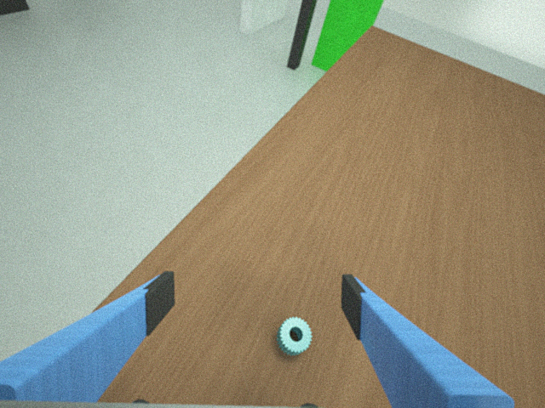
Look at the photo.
> Is the gear located at (301, 333) more distant from the camera than 11 cm? Return a boolean.
True
> What's nearer the camera in this picture, point (524, 274) or point (283, 337)? Tell me briefly.
Closer: point (283, 337)
> Which has the lower depth value, point (393, 243) or point (500, 101)? Tell me briefly.
Going with point (393, 243).
> I want to know how far point (171, 396) is from the camera. (Unit: cm) Round it. Tell me briefly.
Estimated at 20 cm.
> How much further from the camera does point (136, 42) appear to be than point (86, 80) in cm? Round it. Tell me briefly.
Just about 35 cm.
> What is the direct line distance between point (500, 101) and the gear located at (301, 333) in cm? Round it. Tell me briefly.
Around 79 cm.
